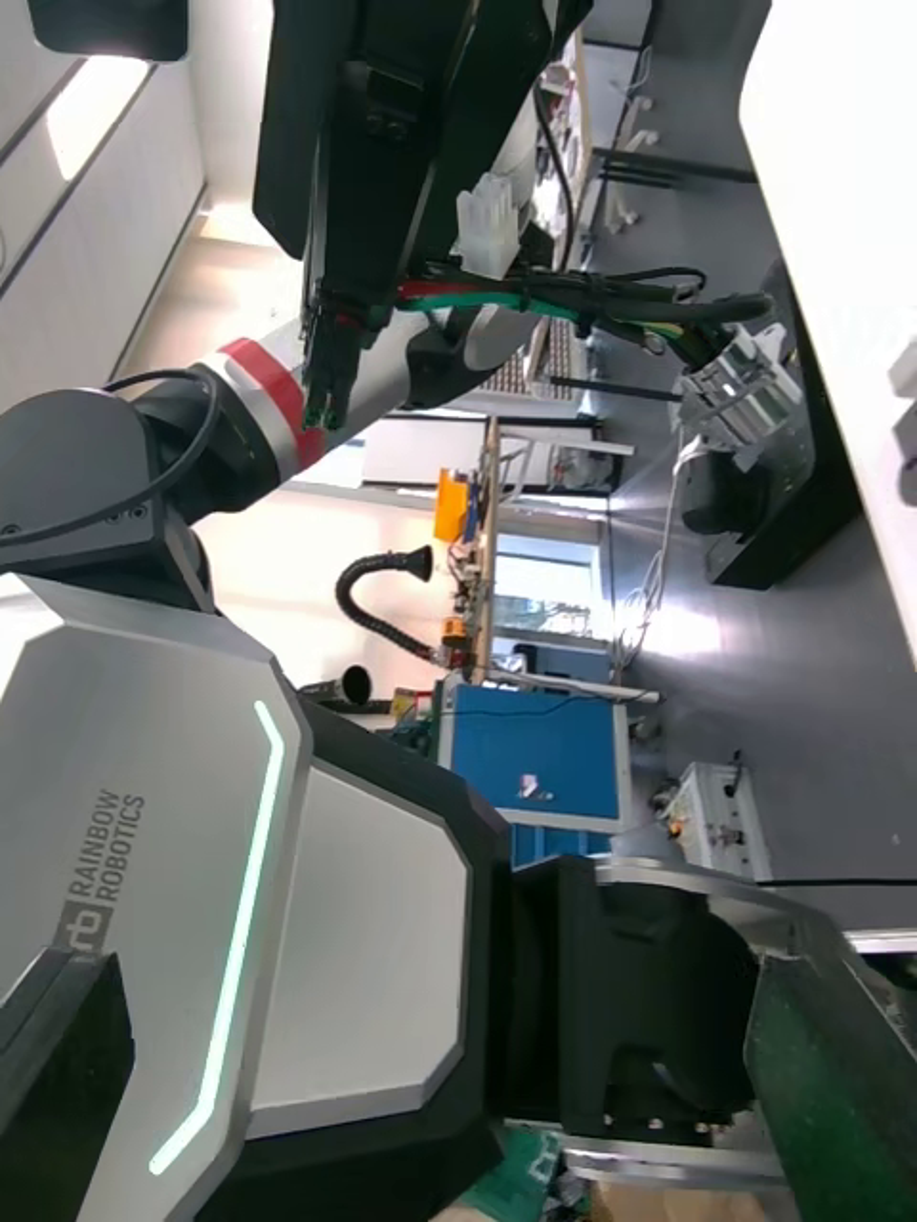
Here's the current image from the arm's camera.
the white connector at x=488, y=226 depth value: 19 centimetres.
